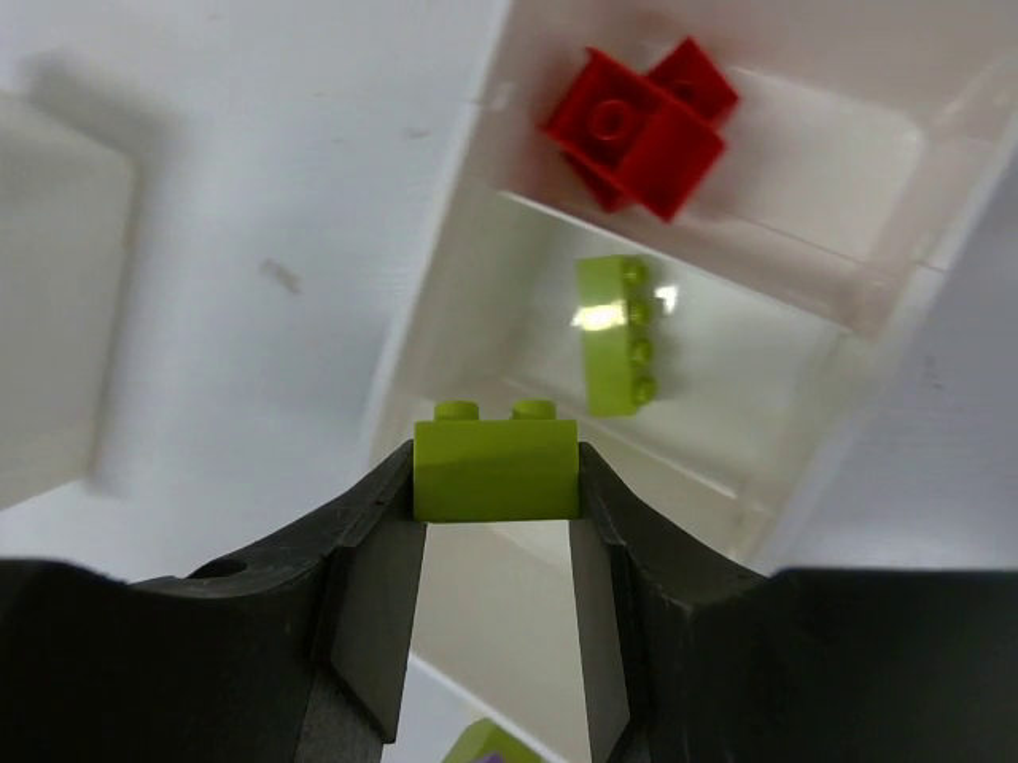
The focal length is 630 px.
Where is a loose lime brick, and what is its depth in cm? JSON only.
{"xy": [619, 339], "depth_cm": 24.5}
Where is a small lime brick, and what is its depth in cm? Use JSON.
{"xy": [495, 460], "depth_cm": 11.8}
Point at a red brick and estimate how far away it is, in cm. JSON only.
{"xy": [637, 126], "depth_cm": 20.3}
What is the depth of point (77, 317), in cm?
38.6
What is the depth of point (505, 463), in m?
0.12
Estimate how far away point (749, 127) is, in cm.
24.5
